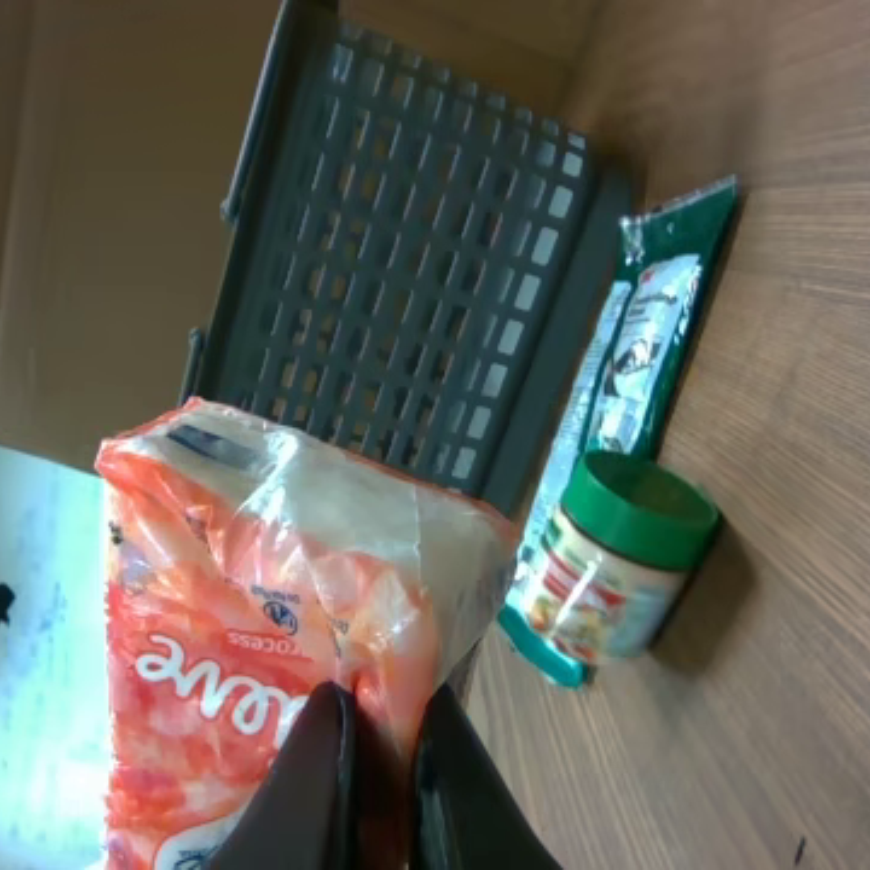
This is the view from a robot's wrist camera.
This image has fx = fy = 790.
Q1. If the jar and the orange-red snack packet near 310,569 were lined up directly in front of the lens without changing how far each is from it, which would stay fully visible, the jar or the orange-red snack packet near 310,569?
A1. the orange-red snack packet

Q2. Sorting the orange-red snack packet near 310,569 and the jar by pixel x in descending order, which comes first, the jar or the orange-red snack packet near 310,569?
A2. the jar

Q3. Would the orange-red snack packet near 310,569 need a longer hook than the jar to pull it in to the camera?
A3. no

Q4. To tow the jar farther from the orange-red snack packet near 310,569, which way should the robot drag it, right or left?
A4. right

